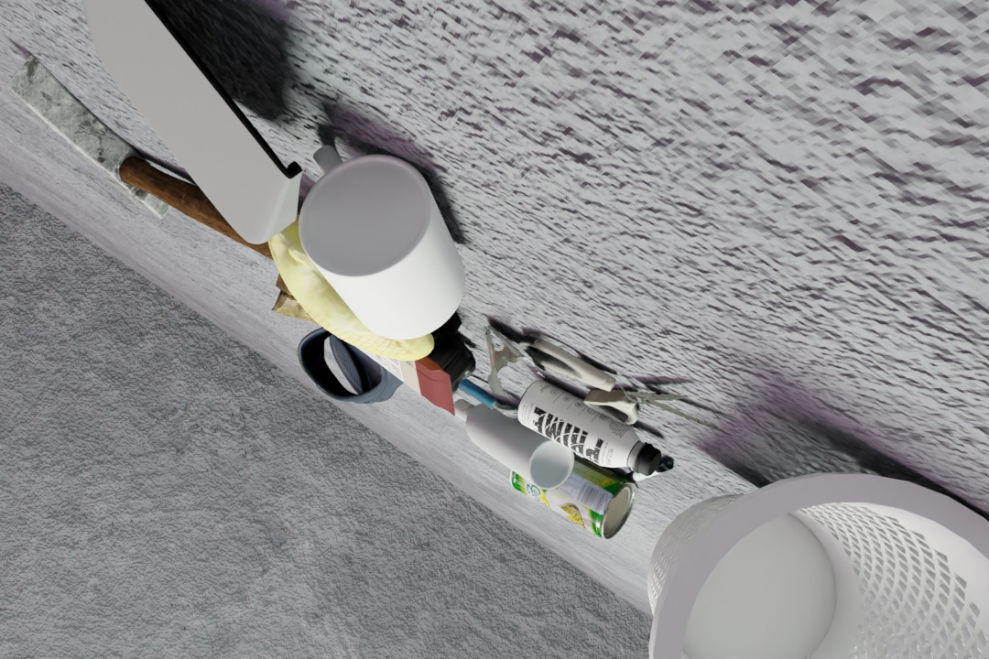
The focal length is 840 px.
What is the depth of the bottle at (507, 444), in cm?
89.5
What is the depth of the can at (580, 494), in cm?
89.5
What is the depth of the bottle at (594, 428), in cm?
66.9
